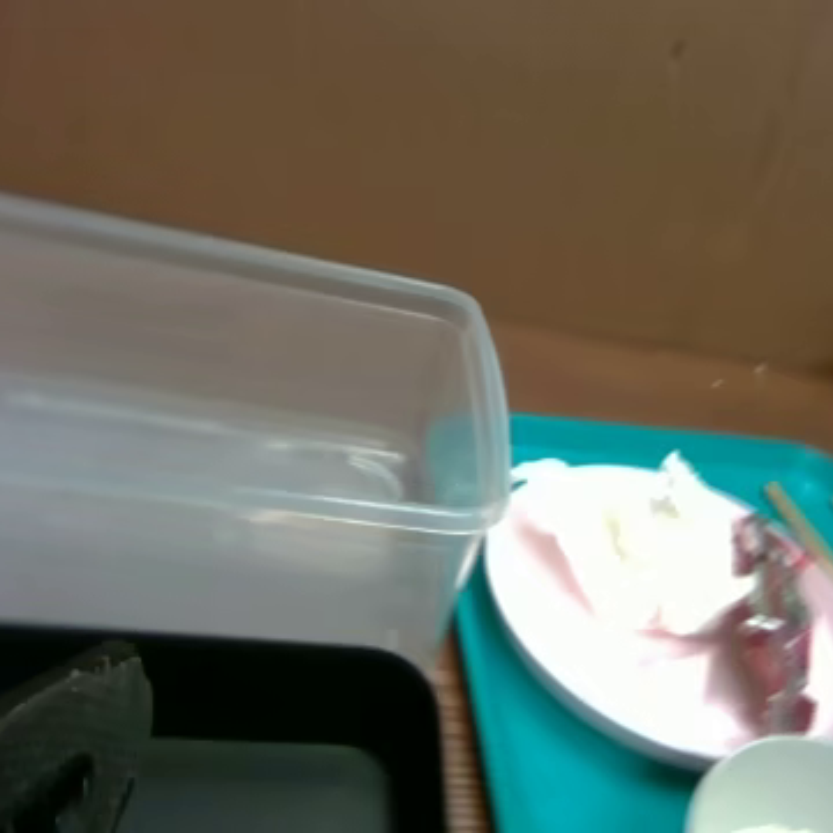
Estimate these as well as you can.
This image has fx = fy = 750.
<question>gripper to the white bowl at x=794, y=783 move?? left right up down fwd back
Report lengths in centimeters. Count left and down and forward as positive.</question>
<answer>[-10.0, +15.8, +10.8]</answer>
